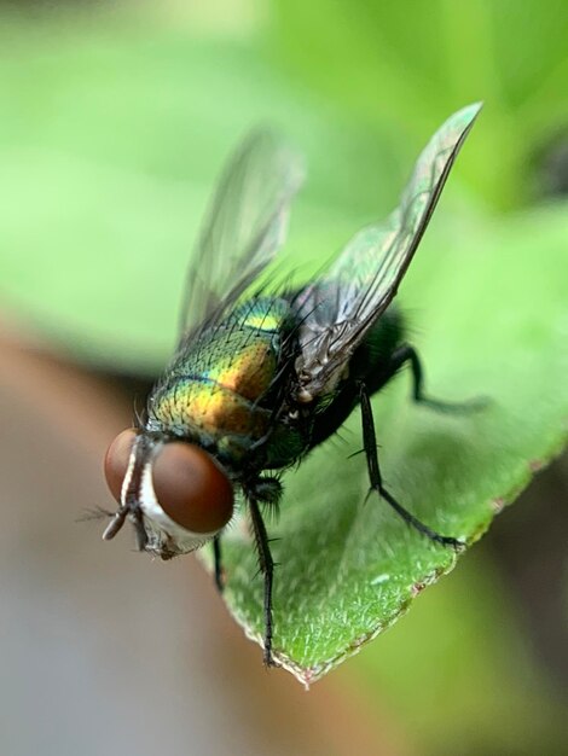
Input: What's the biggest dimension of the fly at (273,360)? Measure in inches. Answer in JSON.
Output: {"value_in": 0.4}
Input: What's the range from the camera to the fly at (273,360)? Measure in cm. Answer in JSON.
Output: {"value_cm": 3.0}
